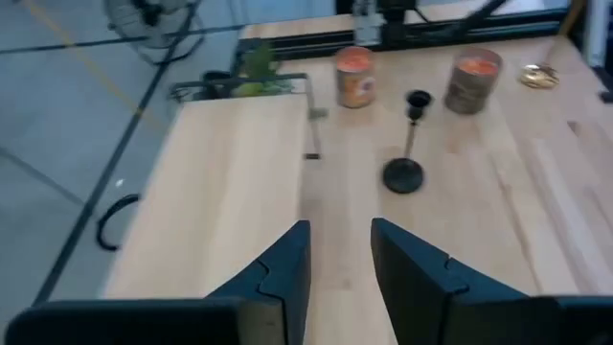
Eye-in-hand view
Seen from the wrist camera, the black holder at (403, 172) is offset from the fingertips by 5.6 inches right.
Moving straight along its axis, the tool tip reaches the level of the black holder at (403, 172) after 15.1 inches.
